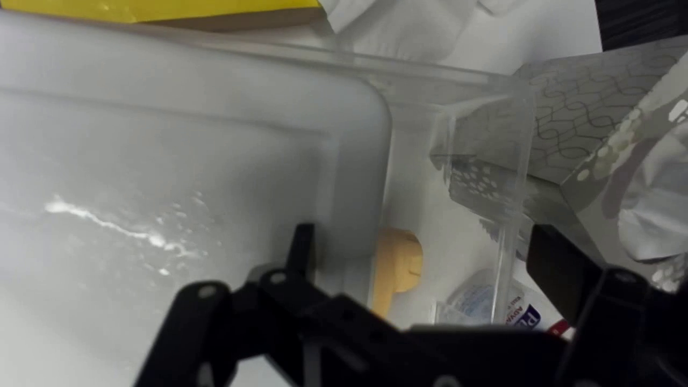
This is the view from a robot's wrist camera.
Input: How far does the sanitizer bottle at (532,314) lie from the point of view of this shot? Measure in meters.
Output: ~0.276 m
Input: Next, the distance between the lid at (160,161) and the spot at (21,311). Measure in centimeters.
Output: ~7.8 cm
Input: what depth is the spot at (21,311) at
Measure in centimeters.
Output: ~14.8 cm
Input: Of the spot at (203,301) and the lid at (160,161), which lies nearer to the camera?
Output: the spot at (203,301)
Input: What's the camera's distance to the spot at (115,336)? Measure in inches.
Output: ~6.1 in
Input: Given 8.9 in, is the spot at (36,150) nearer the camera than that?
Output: yes
